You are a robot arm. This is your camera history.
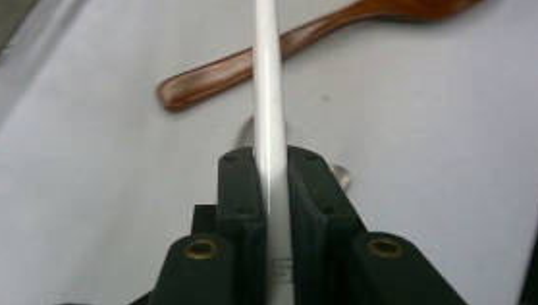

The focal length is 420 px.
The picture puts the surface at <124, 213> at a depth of 179 mm.
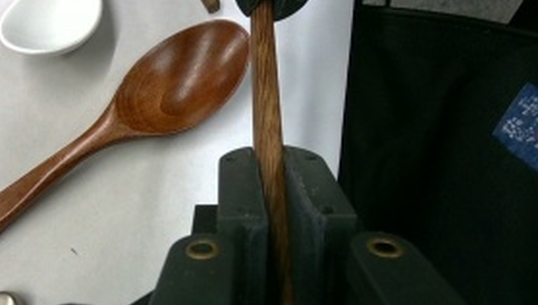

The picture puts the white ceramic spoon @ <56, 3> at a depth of 184 mm.
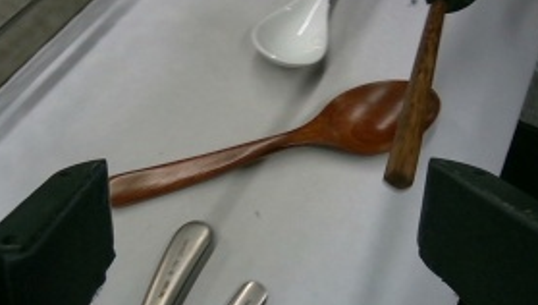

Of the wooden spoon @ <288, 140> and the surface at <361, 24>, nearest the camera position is the wooden spoon @ <288, 140>.
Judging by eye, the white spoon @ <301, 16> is 257 mm from the camera.
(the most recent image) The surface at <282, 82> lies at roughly 248 mm from the camera.
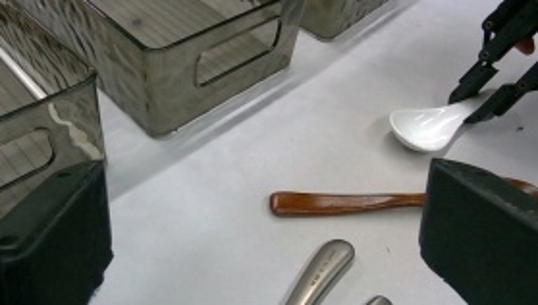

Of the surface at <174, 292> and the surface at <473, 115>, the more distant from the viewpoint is the surface at <473, 115>.
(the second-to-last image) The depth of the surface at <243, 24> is 264 mm.
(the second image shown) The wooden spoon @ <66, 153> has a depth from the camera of 162 mm.
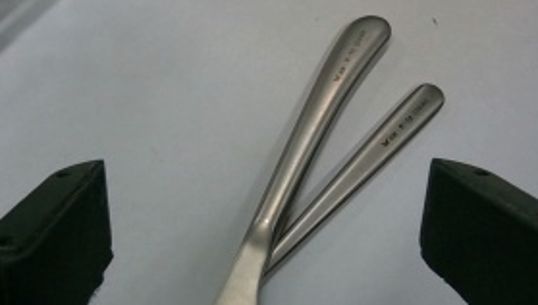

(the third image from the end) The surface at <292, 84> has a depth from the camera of 249 mm.
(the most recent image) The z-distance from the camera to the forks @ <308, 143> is 172 mm.
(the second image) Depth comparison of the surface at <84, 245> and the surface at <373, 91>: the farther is the surface at <373, 91>.
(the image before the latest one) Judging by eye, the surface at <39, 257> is 64 mm from the camera.
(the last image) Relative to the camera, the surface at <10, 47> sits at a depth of 172 mm.
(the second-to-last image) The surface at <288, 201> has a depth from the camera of 267 mm.
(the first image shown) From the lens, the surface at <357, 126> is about 195 mm away.
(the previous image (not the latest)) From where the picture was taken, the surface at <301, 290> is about 235 mm away.
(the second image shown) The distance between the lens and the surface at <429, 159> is 234 mm.
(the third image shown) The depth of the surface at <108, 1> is 260 mm.
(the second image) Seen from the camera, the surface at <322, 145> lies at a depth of 187 mm.
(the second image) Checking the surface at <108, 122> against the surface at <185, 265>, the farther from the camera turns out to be the surface at <108, 122>.
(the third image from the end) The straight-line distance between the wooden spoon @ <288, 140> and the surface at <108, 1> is 151 mm.
